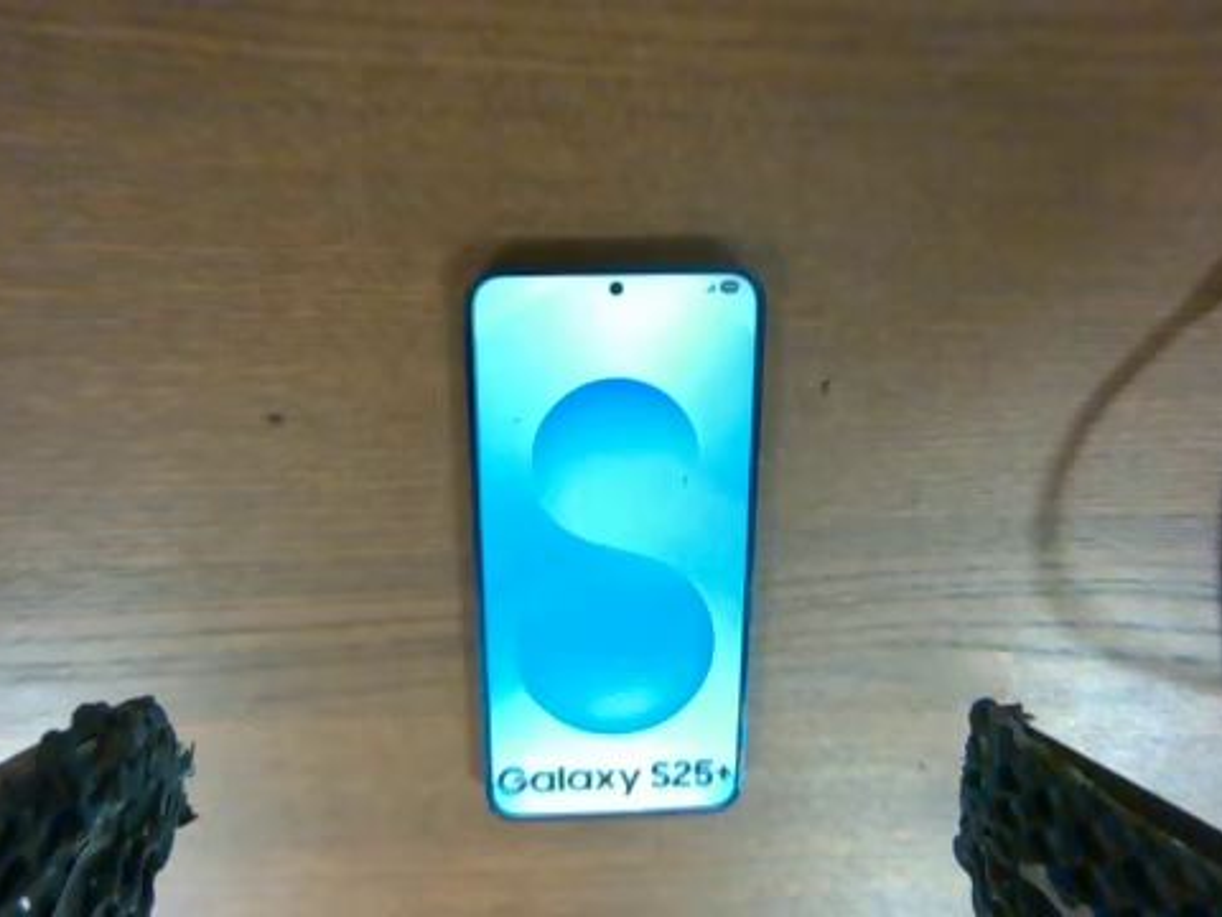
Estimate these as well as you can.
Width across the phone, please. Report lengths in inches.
around 3 inches
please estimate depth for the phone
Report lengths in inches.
around 8 inches
